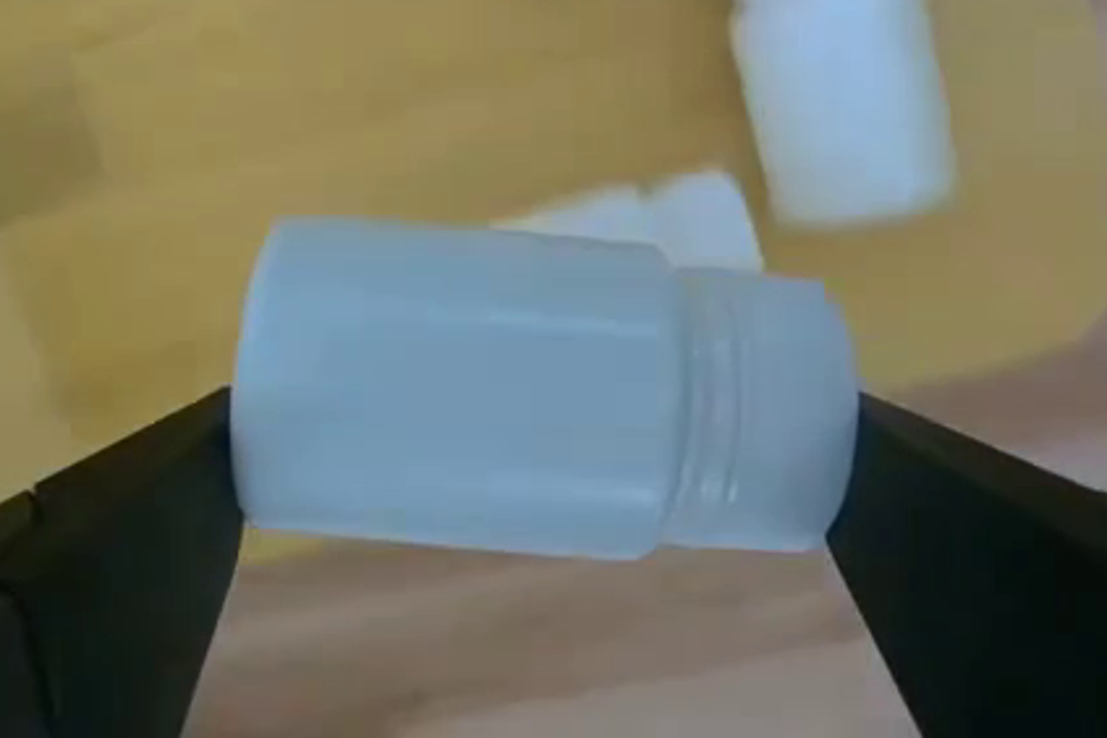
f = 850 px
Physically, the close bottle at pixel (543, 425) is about 7 cm in length.
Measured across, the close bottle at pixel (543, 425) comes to 4 cm.
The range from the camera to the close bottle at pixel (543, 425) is 9 cm.
